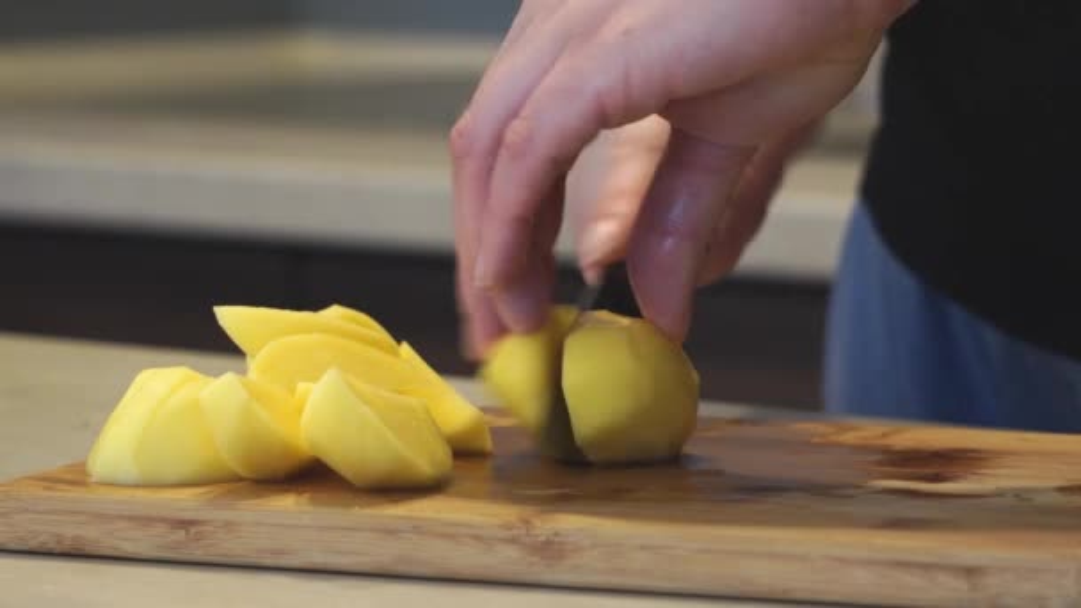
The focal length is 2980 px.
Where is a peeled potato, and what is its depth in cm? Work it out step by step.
Location: (596, 388)
Edge pixels: (484, 363), (696, 411)
Size in pixels = sqrt((696 - 484)**2 + (411 - 363)**2) = 217 px
Actual size ~ 7.0 cm
Depth = focal length * actual size / size in pixels = 2980 * 7.0 / 217 = 96.1 cm
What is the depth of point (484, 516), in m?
0.875
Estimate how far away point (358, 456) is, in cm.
89.9
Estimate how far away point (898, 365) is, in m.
1.268
